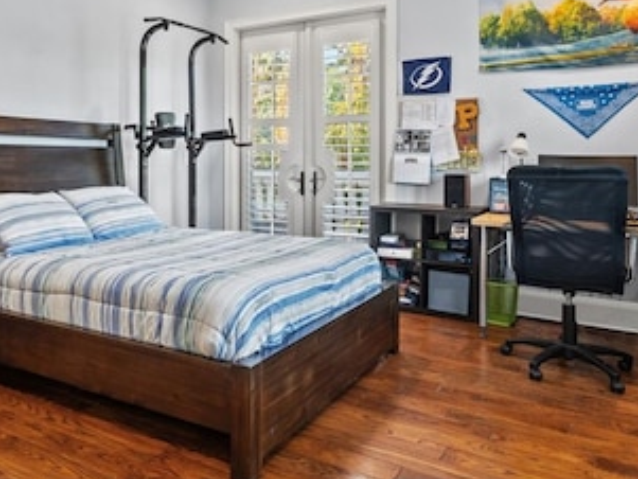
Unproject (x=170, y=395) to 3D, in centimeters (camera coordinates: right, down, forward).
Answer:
(-60, 61, 233)

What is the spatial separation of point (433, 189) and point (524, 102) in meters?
0.90

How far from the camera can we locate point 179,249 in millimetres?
3167

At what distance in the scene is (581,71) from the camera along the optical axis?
4.25m

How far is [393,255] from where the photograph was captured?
4.65m

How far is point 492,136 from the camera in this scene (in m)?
4.53

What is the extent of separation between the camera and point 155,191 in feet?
16.3

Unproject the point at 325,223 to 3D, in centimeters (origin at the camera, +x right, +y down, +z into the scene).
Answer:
(2, -16, 532)

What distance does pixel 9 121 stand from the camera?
3.59m

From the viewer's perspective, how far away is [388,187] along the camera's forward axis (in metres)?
4.94

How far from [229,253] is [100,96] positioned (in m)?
2.19

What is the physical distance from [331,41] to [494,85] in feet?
4.78

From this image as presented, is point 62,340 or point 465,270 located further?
point 465,270

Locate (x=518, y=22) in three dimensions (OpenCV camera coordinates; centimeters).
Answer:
(140, -158, 435)

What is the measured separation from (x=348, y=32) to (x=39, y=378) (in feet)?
12.0

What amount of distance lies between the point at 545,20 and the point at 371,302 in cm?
251

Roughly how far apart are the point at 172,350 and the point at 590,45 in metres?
3.52

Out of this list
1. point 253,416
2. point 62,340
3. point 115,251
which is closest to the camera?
point 253,416

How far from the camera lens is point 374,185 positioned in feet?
16.6

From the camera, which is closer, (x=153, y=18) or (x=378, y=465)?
(x=378, y=465)

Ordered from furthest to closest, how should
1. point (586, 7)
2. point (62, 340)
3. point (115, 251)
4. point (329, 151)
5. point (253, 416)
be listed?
point (329, 151) > point (586, 7) > point (115, 251) > point (62, 340) > point (253, 416)

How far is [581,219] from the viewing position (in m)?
3.27

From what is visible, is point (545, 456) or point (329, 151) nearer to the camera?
point (545, 456)
